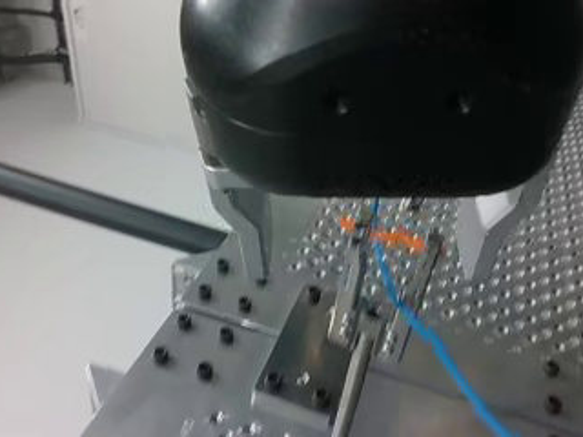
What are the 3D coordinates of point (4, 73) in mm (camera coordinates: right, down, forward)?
(-1056, -534, 2129)

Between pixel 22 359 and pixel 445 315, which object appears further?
pixel 22 359

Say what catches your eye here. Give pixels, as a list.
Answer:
- blue cable (436, 345)
- clip (347, 304)

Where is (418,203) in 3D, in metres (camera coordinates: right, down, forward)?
(0.115, -0.014, 0.498)

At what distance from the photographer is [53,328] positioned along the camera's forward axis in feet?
4.133

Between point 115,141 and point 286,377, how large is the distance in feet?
5.492

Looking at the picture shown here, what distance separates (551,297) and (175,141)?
1.568 metres

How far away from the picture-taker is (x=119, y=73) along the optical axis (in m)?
1.772

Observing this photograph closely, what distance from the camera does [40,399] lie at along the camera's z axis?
3.690ft

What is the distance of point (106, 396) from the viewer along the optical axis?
0.333 metres

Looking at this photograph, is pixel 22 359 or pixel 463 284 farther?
pixel 22 359

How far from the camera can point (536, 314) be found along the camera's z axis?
0.409m

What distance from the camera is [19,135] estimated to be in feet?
6.022

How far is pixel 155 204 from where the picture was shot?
162.7 cm

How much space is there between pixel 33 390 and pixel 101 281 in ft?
1.031

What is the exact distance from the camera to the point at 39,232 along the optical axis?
149.4 cm

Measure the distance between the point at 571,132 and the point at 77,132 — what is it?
1.615 metres
